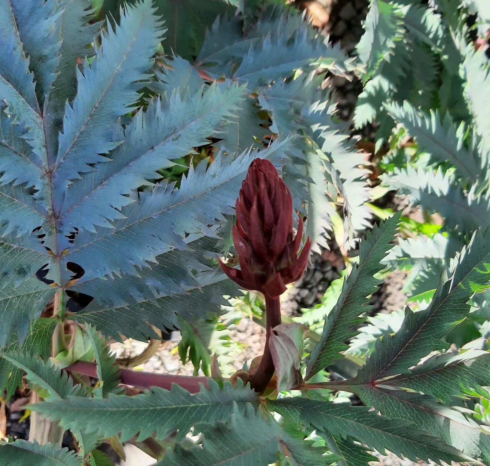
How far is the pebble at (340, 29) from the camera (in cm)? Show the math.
Edges: (344, 22), (334, 35)
Physical span ≈ 3.3 cm
Apparent span = √((344 − 334)² + (35 − 22)²) = 16 px
Focal length ≈ 430 px
Depth = focal length × physical span ÷ apparent span = 430 × 3.3 ÷ 16 = 88.7 cm
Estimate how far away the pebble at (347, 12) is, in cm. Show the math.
Edges: (352, 3), (339, 16)
Physical span ≈ 3.6 cm
Apparent span = √((352 − 339)² + (16 − 3)²) = 18 px
Depth = focal length × physical span ÷ apparent span = 430 × 3.6 ÷ 18 = 86.0 cm
